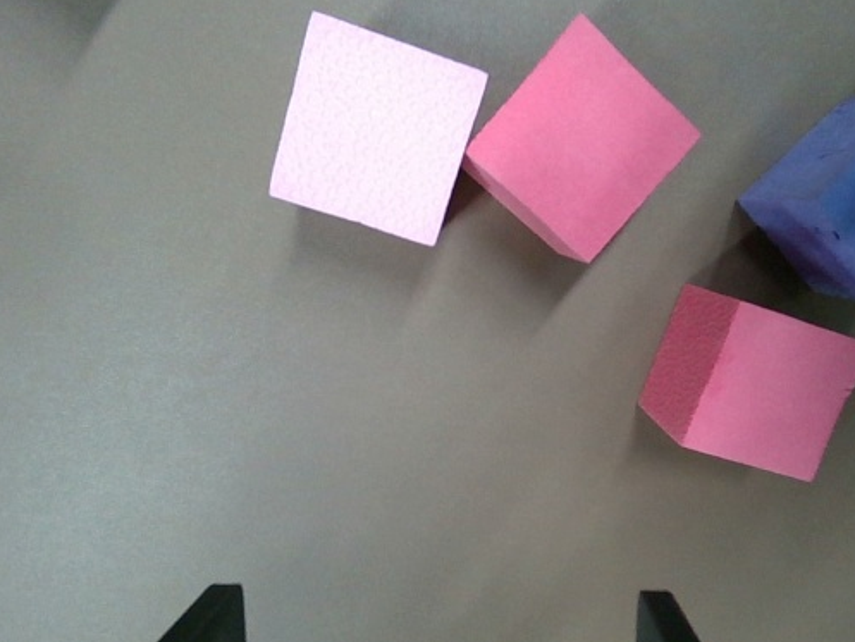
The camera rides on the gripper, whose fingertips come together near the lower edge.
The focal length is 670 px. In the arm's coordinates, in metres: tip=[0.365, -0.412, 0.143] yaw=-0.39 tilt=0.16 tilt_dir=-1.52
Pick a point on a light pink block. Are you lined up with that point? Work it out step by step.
Light pink block: at (750, 382)
Spot straight below the gripper: (439, 431)
Gap right in the picture ~ 0.121 m
Gap up in the picture ~ 0.034 m
Picture right, in the arm's axes = (cos(yaw), sin(yaw)) = (cos(-0.39), sin(-0.39)) = (0.925, -0.380)
Picture up, in the arm's axes = (-sin(yaw), cos(yaw)) = (0.380, 0.925)
Move = gap right * picture right + gap up * picture up = 0.121 * (0.925, -0.380) + 0.034 * (0.380, 0.925) = (0.125, -0.015) m
Goal = tip + move = (0.365, -0.412) + (0.125, -0.015) = (0.490, -0.427) m
Length of the move = sqrt(0.125**2 + (-0.015)**2) = 0.126 m
Lined up (within 0.02 m)? 0.126 >= 0.02, so no
